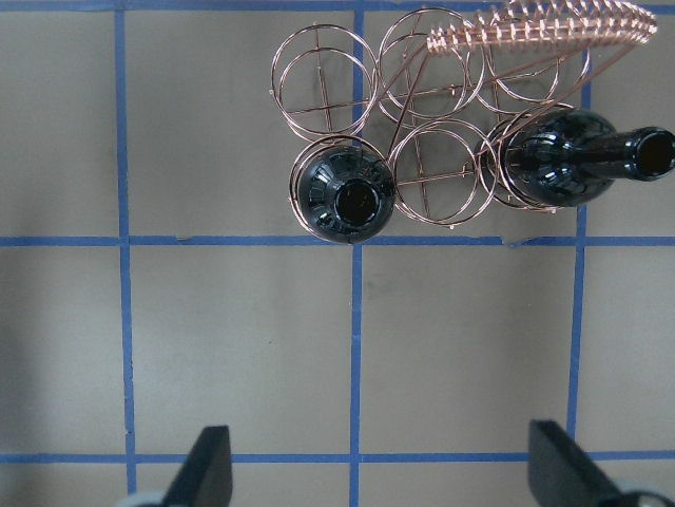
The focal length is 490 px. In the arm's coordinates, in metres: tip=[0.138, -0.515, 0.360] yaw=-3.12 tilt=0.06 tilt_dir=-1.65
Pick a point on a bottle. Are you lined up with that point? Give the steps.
Bottle: pixel (565, 157)
Where the gripper would land: (350, 298)
Gap right in the picture ≈ 0.145 m
Gap up in the picture ≈ 0.116 m
Picture right, in the arm's axes = (cos(yaw), sin(yaw)) = (cos(-3.12), sin(-3.12)) = (-1.000, -0.022)
Picture up, in the arm's axes = (-sin(yaw), cos(yaw)) = (0.022, -1.000)
Move = gap right × picture right + gap up × picture up = 0.145 × (-1.000, -0.022) + 0.116 × (0.022, -1.000) = (-0.142, -0.119) m
Goal = tip + move = (0.138, -0.515) + (-0.142, -0.119) = (-0.004, -0.634) m
Distance to move = √((-0.142)² + (-0.119)²) = 0.185 m
Lined up (within 0.02 m)? 0.185 ≥ 0.02, so no
